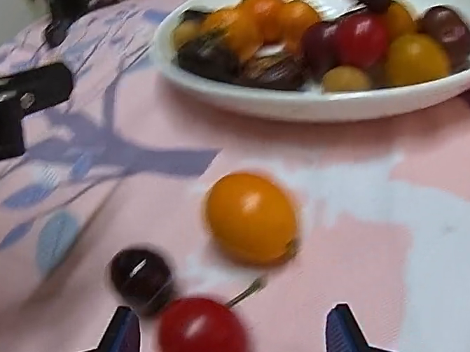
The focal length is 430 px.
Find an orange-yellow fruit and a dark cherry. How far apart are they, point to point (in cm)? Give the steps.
Orange-yellow fruit: at (253, 217), depth ≈ 16.5 cm
Dark cherry: at (141, 275), depth ≈ 15.7 cm
Gap in the image plane ≈ 4.7 cm
Depth gap = 16.5 - 15.7 = 0.8 cm
Distance = sqrt(gap in the image plane^2 + depth gap^2) = sqrt(4.7^2 + 0.8^2) = 4.8 cm
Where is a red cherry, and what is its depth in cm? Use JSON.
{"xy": [204, 339], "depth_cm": 13.1}
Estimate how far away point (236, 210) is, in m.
0.17
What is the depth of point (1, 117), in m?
0.11
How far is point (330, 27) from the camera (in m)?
0.23
